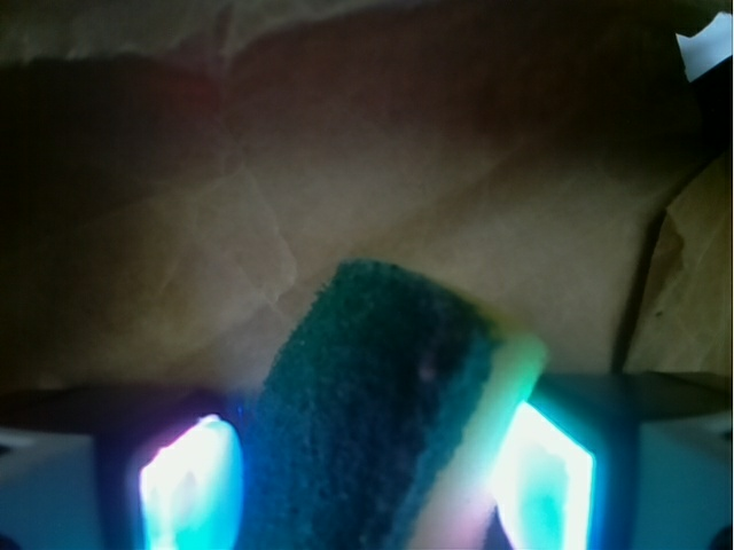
Prompt: If I'm looking through this camera, how far away is pixel (275, 94)? No need to be exact.
Response: Approximately 3 inches.

Prompt: What is the distance between the camera and pixel (455, 162)? No need to be exact.
Response: Approximately 3 inches.

Prompt: Give the depth of pixel (424, 59) relative to the camera. No need to be exact.
Response: Approximately 3 inches.

